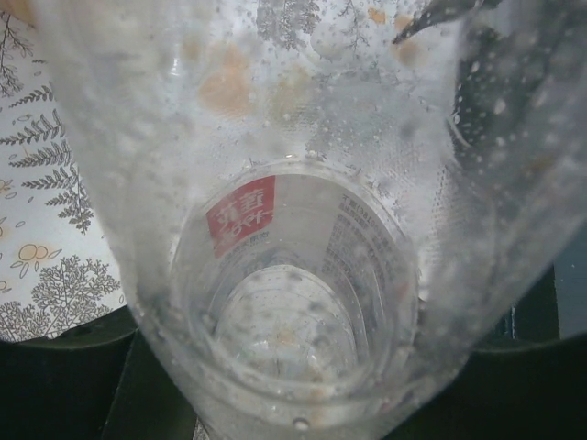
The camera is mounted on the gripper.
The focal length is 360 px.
Query: Estimate the camera's range to point (196, 126). Report lengths in cm. Round it.
Result: About 29 cm.
Query: What depth does the camera see point (508, 147) at, in cm? Round it.
Result: About 37 cm.
Query: What depth would a depth sensor at the camera report for point (302, 149), in cm? Round it.
Result: About 32 cm.
Query: What distance separates point (182, 44) from the camera, in cm? Round it.
Result: About 31 cm.
Query: What's the distance from my viewpoint to point (93, 68), in cm? Round it.
Result: About 28 cm.
Query: depth from camera for point (131, 269)
Report lengths in cm. Round it.
Result: About 25 cm.
Query: Is distance camera to point (84, 54) smaller than 70 cm?
Result: Yes.
Query: How much distance lies between point (196, 126) and point (84, 54), point to point, in cm? Round it.
Result: About 10 cm.
